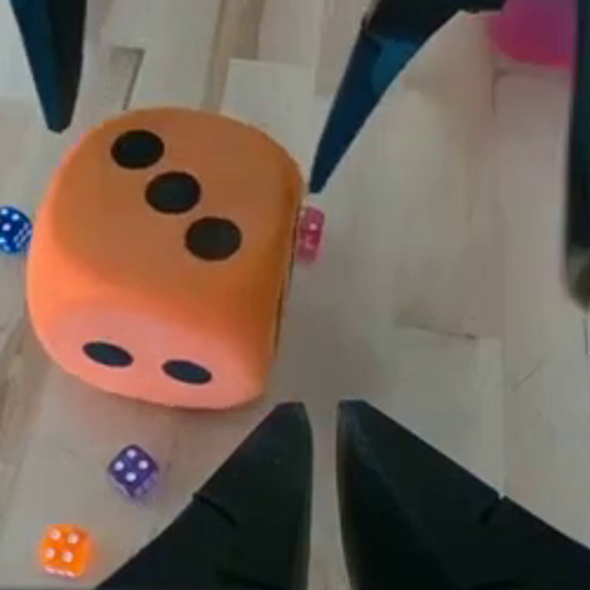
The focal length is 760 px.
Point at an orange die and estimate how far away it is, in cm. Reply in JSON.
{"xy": [163, 245], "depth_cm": 23.1}
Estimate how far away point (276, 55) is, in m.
0.39
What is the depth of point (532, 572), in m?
0.06
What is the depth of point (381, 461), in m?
0.08
